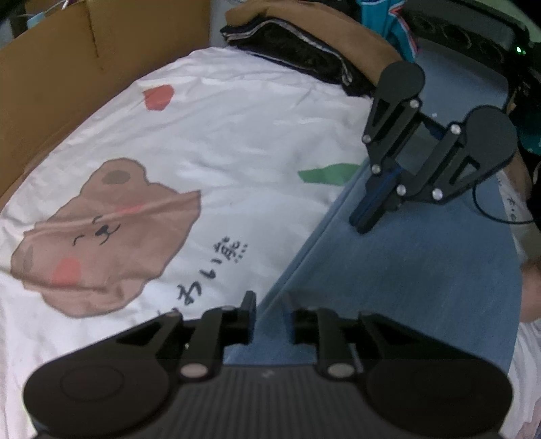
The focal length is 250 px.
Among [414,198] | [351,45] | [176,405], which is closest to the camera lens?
[176,405]

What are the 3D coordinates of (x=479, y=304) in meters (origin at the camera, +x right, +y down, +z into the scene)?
(0.224, 0.079, 0.194)

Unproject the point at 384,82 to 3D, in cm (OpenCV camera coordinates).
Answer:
(9.5, -12.4, 16.8)

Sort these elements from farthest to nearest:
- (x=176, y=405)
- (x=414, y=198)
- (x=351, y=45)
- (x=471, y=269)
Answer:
(x=351, y=45), (x=471, y=269), (x=414, y=198), (x=176, y=405)

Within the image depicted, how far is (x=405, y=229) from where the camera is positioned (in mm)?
234

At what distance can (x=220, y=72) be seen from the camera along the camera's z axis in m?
0.35

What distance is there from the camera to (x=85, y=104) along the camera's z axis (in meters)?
0.30

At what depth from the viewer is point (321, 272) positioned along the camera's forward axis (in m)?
0.20

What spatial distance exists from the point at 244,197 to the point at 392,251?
0.15m

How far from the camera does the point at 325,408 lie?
0.140 feet

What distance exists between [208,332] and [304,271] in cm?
13.1

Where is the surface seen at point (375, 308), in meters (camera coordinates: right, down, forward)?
(0.087, 0.065, 0.191)

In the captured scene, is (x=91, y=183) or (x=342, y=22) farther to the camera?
(x=342, y=22)

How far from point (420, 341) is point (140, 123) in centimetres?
37.1

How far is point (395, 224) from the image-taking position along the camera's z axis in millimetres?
235

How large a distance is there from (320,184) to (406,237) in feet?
0.34

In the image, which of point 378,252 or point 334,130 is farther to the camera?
point 334,130

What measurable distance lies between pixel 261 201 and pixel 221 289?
92 mm

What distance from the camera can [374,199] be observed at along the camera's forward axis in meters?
0.18

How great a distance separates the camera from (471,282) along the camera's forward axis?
0.683 ft

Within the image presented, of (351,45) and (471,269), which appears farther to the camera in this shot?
(351,45)

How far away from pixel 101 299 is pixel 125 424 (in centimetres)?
18.8

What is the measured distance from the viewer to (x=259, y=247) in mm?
216
